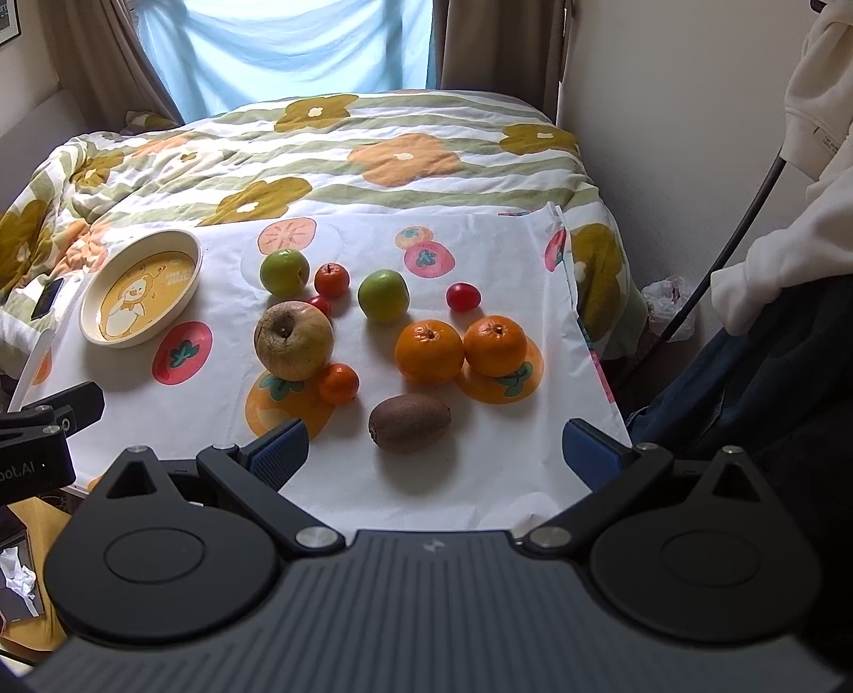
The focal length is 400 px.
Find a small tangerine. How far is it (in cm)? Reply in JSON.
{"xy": [338, 382], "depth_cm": 32.8}
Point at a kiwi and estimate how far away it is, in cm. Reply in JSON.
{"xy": [408, 423], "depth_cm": 30.2}
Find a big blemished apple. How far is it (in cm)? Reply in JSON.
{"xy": [293, 339], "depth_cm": 31.9}
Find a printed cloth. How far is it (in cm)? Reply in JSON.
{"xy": [480, 452], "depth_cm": 32.0}
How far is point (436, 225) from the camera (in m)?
0.499
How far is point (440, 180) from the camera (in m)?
0.890
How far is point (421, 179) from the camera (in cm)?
89.3
